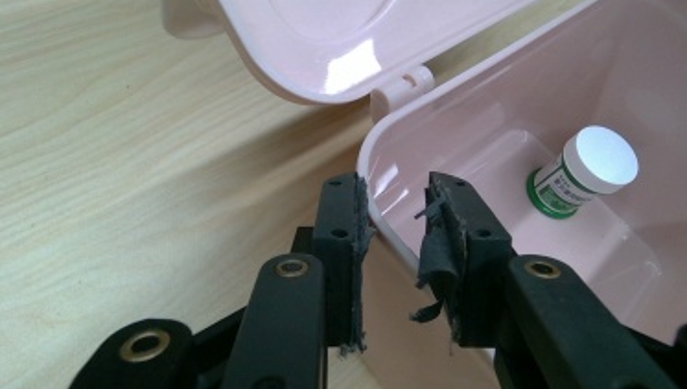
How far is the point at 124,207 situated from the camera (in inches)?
8.72

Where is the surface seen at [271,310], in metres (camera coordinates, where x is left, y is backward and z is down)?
(0.011, -0.062, 0.018)

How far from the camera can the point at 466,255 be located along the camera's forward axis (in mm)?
75

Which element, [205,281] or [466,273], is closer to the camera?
[466,273]

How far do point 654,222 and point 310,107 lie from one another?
24.5 cm

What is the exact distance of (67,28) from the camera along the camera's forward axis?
267 millimetres

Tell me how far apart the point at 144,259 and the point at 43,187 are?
0.069m

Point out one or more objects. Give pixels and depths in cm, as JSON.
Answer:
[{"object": "small white-capped bottle", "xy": [582, 170], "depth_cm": 22.4}]

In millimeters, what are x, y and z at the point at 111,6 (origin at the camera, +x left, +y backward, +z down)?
(162, -283, -131)

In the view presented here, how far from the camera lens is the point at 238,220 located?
0.229 metres

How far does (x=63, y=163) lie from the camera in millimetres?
226

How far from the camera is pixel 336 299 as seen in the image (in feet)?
0.256

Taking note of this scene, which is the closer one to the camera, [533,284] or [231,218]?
[533,284]

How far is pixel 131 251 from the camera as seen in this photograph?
212 millimetres

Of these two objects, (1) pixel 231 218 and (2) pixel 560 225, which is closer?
(1) pixel 231 218

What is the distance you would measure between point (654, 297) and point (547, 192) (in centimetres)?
9.9

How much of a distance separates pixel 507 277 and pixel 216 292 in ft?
0.564

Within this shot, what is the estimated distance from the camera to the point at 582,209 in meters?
0.275
